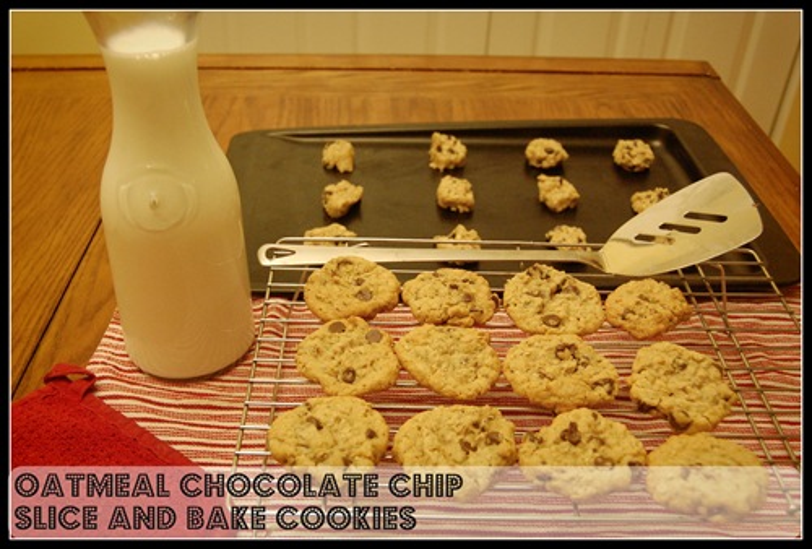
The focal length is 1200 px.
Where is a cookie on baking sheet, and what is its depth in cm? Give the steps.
Location: (582, 455)
Edge pixels: (518, 455), (645, 455)
Apparent span = 645 − 518 = 127 px
Physical span ≈ 7.5 cm
Distance from the camera = focal length × physical span ÷ apparent span = 1200 × 7.5 ÷ 127 = 70.9 cm
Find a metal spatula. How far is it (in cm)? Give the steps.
Location: (624, 250)
Edge pixels: (268, 265), (760, 221)
Apparent span = √((760 − 268)² + (265 − 221)²) = 494 px
Physical span ≈ 35.8 cm
Distance from the camera = focal length × physical span ÷ apparent span = 1200 × 35.8 ÷ 494 = 87.0 cm
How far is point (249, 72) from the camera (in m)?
1.197
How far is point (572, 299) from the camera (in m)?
0.828
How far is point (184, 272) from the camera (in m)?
0.757
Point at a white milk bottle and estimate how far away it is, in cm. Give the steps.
Location: (171, 203)
Edge pixels: (142, 12), (197, 376)
Apparent span = √((197 − 142)² + (376 − 12)²) = 368 px
Physical span ≈ 22.8 cm
Distance from the camera = focal length × physical span ÷ apparent span = 1200 × 22.8 ÷ 368 = 74.3 cm
